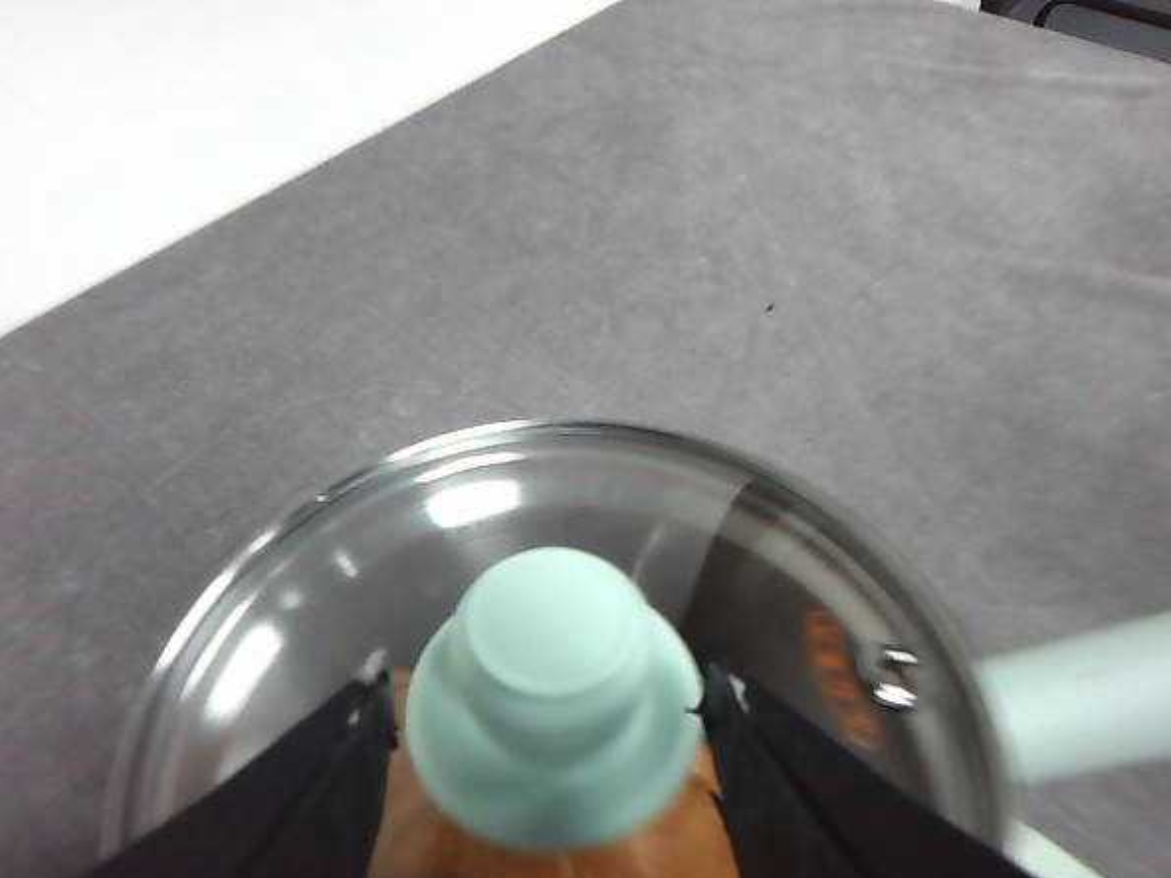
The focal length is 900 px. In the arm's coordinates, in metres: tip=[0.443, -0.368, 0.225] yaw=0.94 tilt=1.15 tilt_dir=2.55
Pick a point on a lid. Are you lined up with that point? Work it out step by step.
Lid: pixel (771, 585)
Spot straight below the gripper: (563, 720)
Error right in the image ≈ 0.044 m
Error up in the image ≈ 0.065 m
Image right, in the arm's axes = (cos(yaw), sin(yaw)) = (cos(0.94), sin(0.94)) = (0.590, 0.808)
Image up, in the arm's axes = (-sin(yaw), cos(yaw)) = (-0.808, 0.590)
Move = error right × image right + error up × image up = 0.044 × (0.590, 0.808) + 0.065 × (-0.808, 0.590) = (-0.027, 0.074) m
Target = tip + move = (0.443, -0.368) + (-0.027, 0.074) = (0.416, -0.294) m
Length of the move = √((-0.027)² + 0.074²) = 0.079 m
Lined up (within 0.02 m)? 0.079 ≥ 0.02, so no
